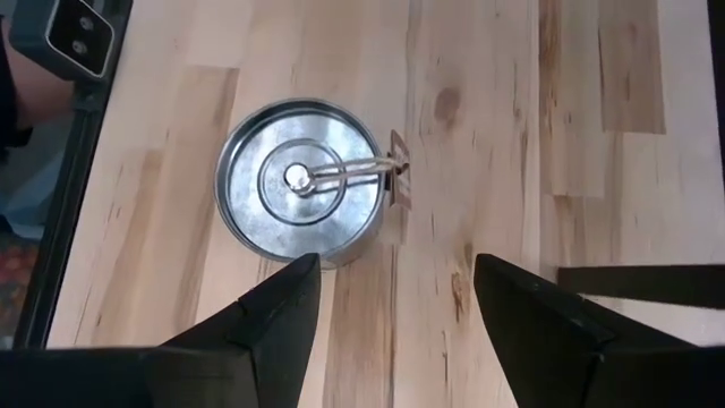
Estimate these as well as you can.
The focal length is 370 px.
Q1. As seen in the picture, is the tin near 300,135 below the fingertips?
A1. no

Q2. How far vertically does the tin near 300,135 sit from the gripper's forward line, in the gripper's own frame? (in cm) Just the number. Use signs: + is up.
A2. +2.6

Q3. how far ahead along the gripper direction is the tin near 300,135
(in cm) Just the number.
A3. 7.3

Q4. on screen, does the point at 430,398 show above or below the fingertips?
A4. below

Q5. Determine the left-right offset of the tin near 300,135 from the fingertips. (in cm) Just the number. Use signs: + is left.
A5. +4.2

